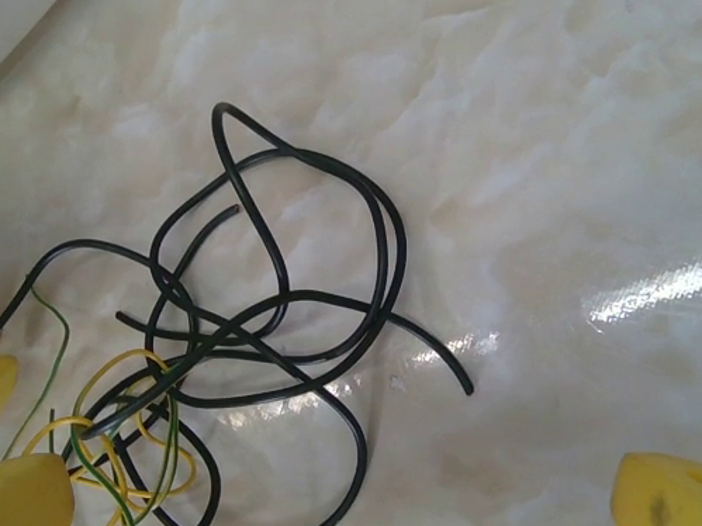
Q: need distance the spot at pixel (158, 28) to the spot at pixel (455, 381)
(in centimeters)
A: 18.1 centimeters
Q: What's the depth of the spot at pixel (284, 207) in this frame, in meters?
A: 0.201 meters
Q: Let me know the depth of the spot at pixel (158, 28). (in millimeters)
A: 225 millimeters
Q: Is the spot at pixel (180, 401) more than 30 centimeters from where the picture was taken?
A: no
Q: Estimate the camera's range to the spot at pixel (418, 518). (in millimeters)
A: 177 millimeters
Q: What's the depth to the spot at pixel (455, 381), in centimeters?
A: 17.8 centimeters
